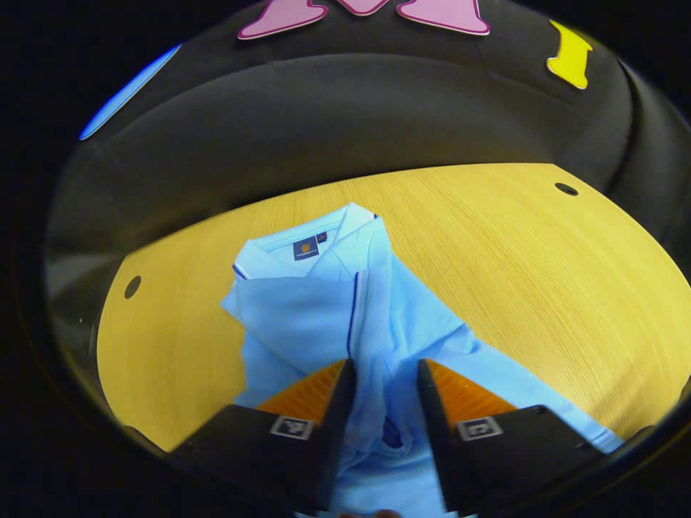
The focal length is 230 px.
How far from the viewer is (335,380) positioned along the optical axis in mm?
112

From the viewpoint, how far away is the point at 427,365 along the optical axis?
12.3 cm

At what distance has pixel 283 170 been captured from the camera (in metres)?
0.304

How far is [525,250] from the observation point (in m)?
0.190

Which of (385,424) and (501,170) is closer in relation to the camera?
(385,424)

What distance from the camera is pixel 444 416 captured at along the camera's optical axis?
0.068 m

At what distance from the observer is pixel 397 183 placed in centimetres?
32.5

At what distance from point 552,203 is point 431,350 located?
1.075 feet

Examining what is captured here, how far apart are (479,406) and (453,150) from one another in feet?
1.292

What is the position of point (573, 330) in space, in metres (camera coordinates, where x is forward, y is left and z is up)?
(0.114, -0.190, -0.071)

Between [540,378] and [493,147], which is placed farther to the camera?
[493,147]

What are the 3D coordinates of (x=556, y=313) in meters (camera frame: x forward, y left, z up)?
(0.131, -0.180, -0.054)

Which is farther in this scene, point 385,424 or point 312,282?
point 312,282

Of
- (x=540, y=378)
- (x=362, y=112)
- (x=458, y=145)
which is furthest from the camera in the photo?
(x=458, y=145)

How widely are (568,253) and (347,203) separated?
0.294 meters

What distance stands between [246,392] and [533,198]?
1.457 feet

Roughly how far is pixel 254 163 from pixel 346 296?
24.2cm

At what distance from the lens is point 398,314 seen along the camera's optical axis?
0.166m

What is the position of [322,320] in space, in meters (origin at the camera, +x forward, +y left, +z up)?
(0.172, 0.019, -0.054)

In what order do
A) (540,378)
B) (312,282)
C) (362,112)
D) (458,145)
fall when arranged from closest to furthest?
(540,378) → (312,282) → (362,112) → (458,145)

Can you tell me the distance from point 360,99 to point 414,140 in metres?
0.115

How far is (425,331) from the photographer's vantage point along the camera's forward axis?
0.496 feet

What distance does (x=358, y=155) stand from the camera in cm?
30.7
